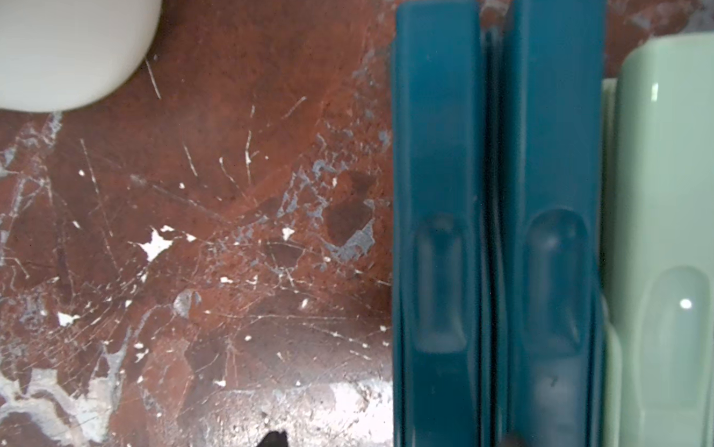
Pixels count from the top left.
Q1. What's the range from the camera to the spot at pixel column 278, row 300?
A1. Maybe 13.6 centimeters.

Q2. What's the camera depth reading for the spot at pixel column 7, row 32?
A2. Roughly 8.8 centimeters from the viewpoint.

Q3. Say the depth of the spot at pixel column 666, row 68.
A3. 7.4 centimeters from the camera.

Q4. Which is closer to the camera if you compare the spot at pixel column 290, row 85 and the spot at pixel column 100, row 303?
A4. Going with the spot at pixel column 290, row 85.

